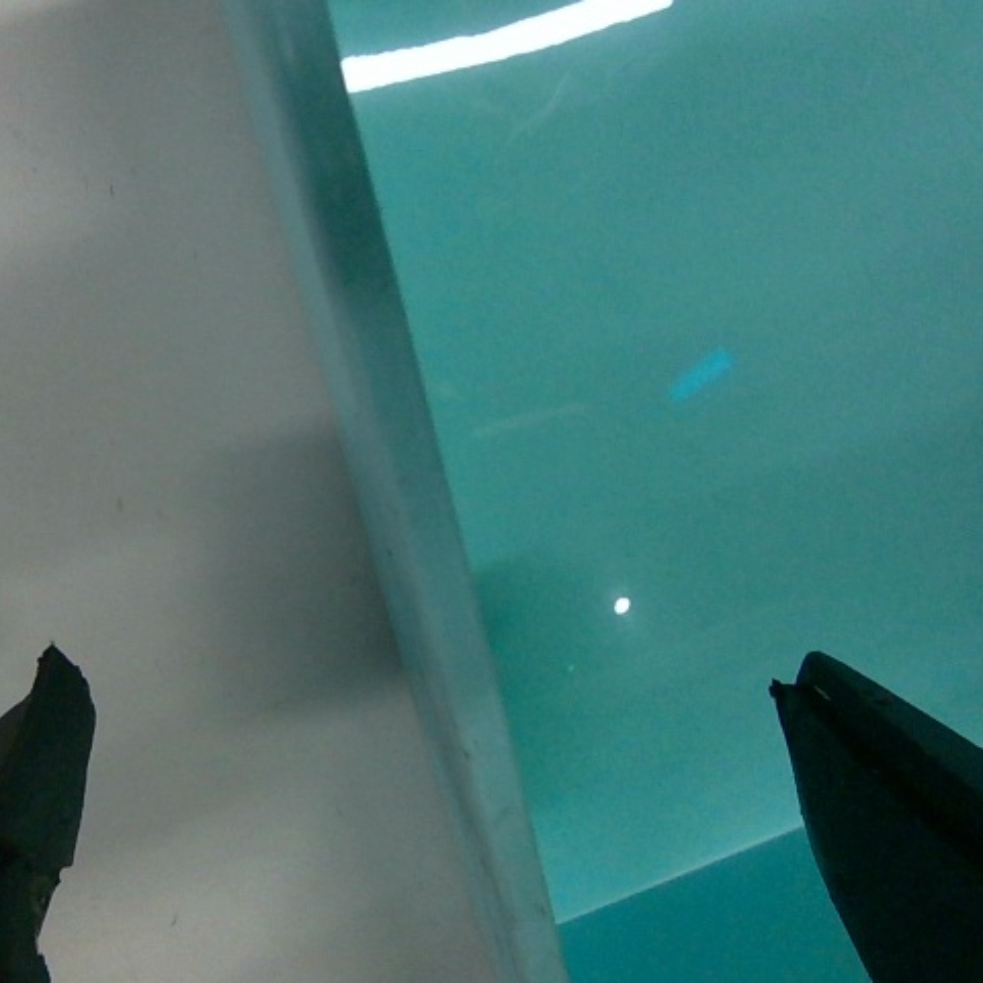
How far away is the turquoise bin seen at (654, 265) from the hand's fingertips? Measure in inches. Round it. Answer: 4
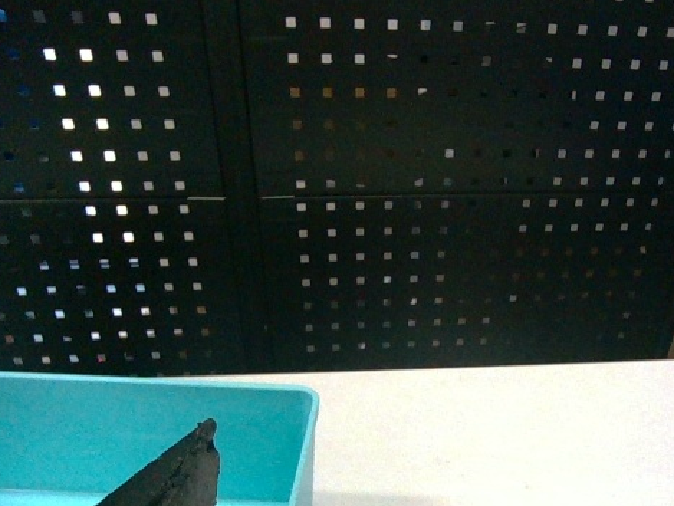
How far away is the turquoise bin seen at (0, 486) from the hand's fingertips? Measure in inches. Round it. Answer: 17
